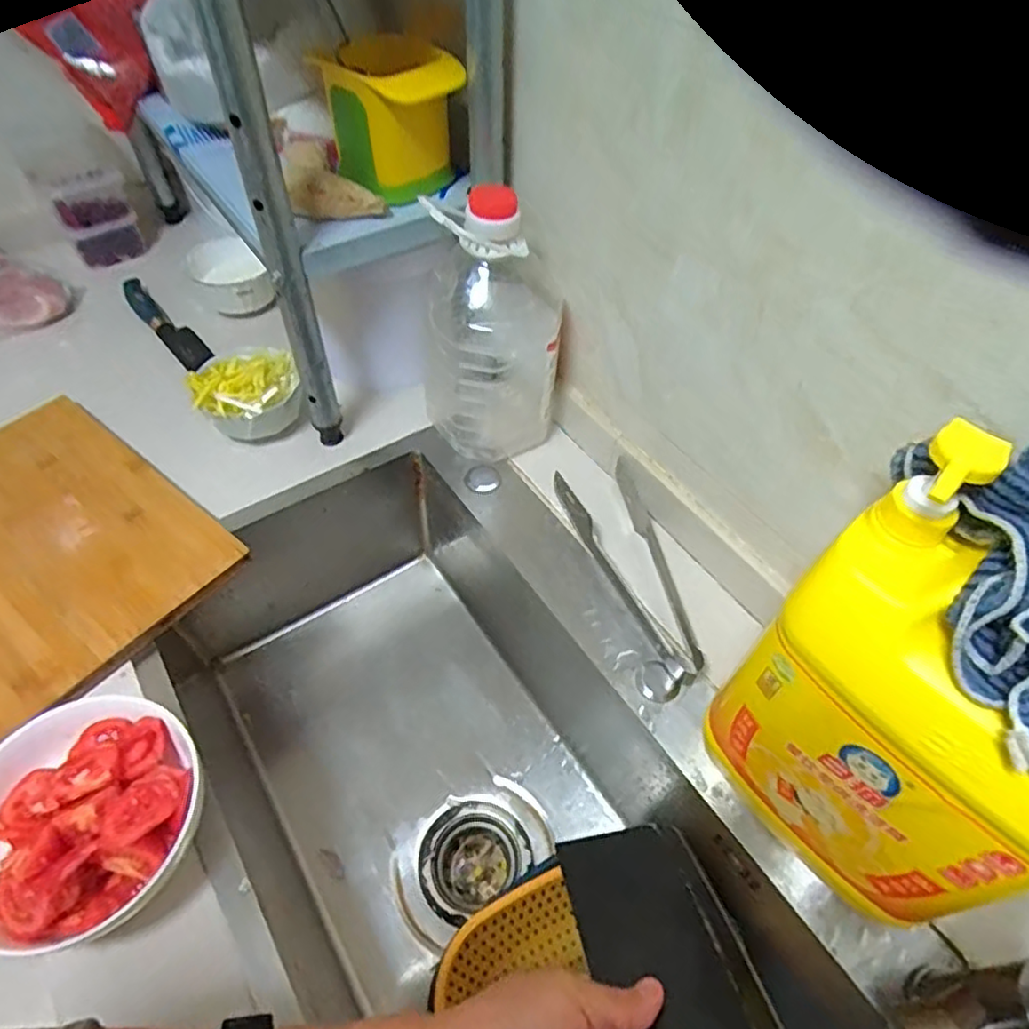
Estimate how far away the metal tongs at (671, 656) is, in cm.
60.8
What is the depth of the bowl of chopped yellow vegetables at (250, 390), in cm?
70.2
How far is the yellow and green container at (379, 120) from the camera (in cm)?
58.4
